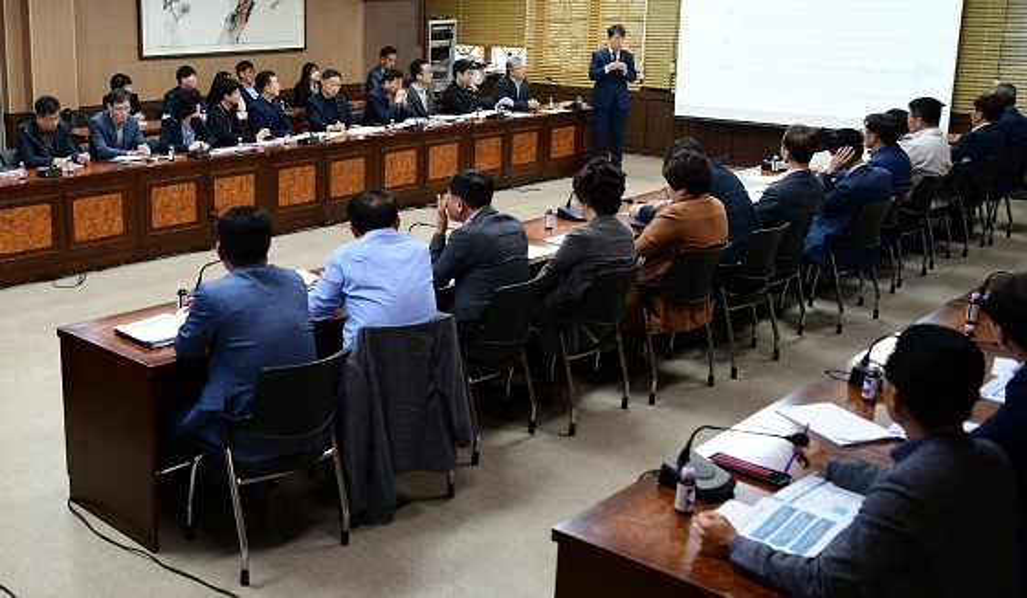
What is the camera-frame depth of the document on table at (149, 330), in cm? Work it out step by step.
Opposite edges: (115, 333), (184, 315)
True span parallel to the image plane: about 25.6 cm
Apparent span = sqrt((184 - 115)^2 + (333 - 315)^2) = 71 px
Focal length: about 1180 px
Distance = focal length * true span / apparent span = 1180 * 25.6 / 71 = 425.5 cm
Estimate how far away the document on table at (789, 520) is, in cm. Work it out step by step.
Opposite edges: (716, 511), (864, 497)
True span parallel to the image plane: about 35.7 cm
Apparent span = sqrt((864 - 716)^2 + (511 - 497)^2) = 149 px
Distance = focal length * true span / apparent span = 1180 * 35.7 / 149 = 282.7 cm
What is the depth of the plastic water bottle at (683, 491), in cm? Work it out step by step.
Opposite edges: (689, 462), (682, 514)
True span parallel to the image plane: about 12.9 cm
Apparent span = sqrt((689 - 682)^2 + (514 - 462)^2) = 52 px
Distance = focal length * true span / apparent span = 1180 * 12.9 / 52 = 292.7 cm
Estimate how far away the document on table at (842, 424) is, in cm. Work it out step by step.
Opposite edges: (777, 412), (894, 437)
True span parallel to the image plane: about 35.9 cm
Apparent span = sqrt((894 - 777)^2 + (437 - 412)^2) = 120 px
Distance = focal length * true span / apparent span = 1180 * 35.9 / 120 = 353.0 cm
